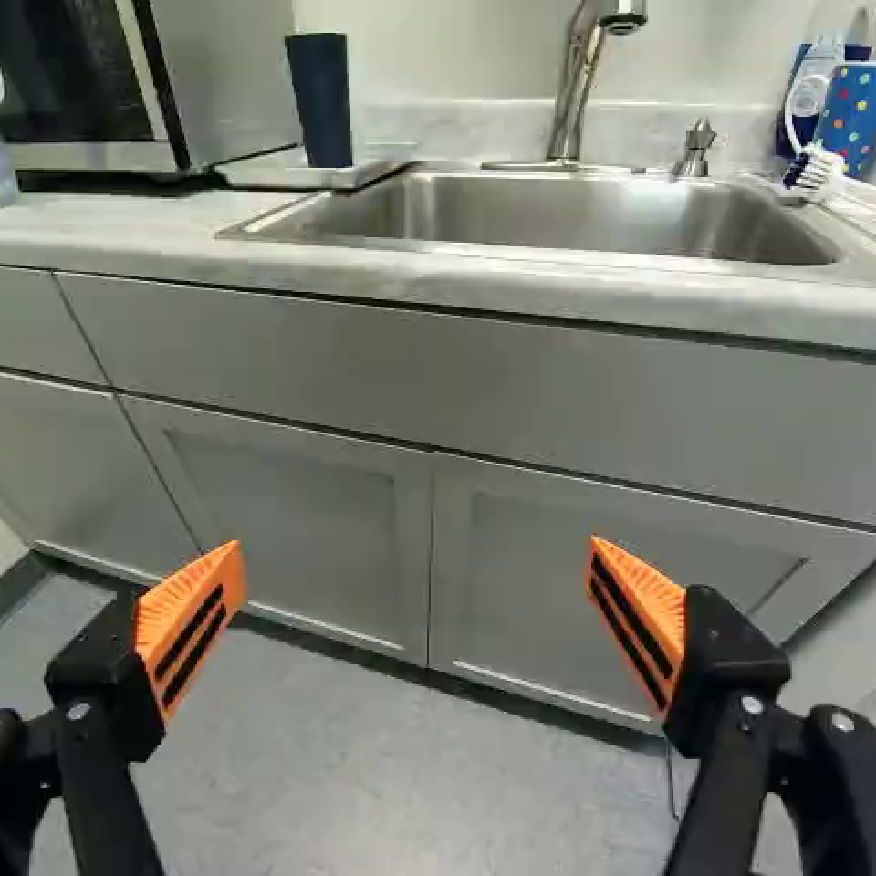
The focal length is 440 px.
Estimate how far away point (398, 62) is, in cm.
78.0
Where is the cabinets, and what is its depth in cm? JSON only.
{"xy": [305, 521], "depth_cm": 67.0}
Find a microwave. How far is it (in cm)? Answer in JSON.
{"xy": [227, 75], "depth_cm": 62.1}
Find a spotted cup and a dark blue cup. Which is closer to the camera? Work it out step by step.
Spotted cup: at (864, 114), depth ≈ 52.4 cm
Dark blue cup: at (323, 101), depth ≈ 62.3 cm
Depths: 52.4 < 62.3
Closer to the camera: spotted cup
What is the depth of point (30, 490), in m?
0.888
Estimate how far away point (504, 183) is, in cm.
71.6
